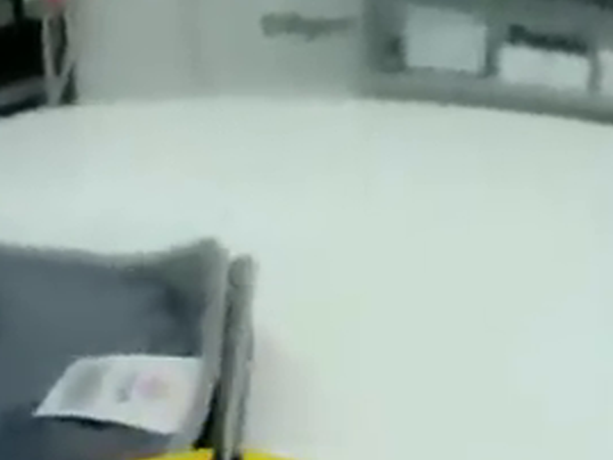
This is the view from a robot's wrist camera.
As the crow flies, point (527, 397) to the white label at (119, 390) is 14.9 cm.
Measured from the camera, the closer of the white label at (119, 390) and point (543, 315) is the white label at (119, 390).
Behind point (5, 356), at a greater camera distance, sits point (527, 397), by 2.4 cm.
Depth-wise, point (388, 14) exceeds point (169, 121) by 153.0 cm.
